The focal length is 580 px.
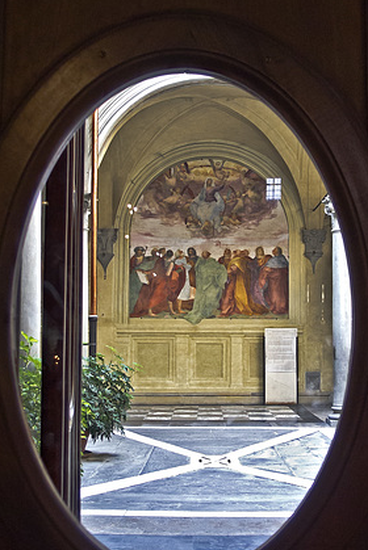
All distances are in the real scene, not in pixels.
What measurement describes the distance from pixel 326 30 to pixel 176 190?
38.4 ft

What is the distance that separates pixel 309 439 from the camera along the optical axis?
7.01 m

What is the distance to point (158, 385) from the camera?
1177 cm

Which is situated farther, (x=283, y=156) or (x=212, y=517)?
(x=283, y=156)

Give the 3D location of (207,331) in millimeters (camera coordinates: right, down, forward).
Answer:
(476, 1172, 11993)

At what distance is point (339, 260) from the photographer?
8985 millimetres

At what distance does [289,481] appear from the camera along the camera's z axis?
456 cm

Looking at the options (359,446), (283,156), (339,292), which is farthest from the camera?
(283,156)

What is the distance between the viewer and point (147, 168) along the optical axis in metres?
12.1

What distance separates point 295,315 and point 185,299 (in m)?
2.28

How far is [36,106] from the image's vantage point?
946 millimetres

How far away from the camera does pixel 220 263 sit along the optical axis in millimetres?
12392

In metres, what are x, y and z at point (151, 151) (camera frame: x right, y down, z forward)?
(-0.65, -2.48, 11.94)

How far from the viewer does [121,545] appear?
2832 millimetres

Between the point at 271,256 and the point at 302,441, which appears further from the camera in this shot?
the point at 271,256

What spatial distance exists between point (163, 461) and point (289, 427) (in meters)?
3.17

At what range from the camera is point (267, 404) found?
11.4m

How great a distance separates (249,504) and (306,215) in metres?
8.88

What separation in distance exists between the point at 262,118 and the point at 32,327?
8920 millimetres

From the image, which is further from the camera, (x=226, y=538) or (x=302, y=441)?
(x=302, y=441)

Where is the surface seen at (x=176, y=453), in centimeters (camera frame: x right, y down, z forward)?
(-8, 186, 598)

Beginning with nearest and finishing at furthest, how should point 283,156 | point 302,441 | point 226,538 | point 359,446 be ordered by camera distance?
point 359,446, point 226,538, point 302,441, point 283,156

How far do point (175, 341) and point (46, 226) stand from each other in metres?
10.4
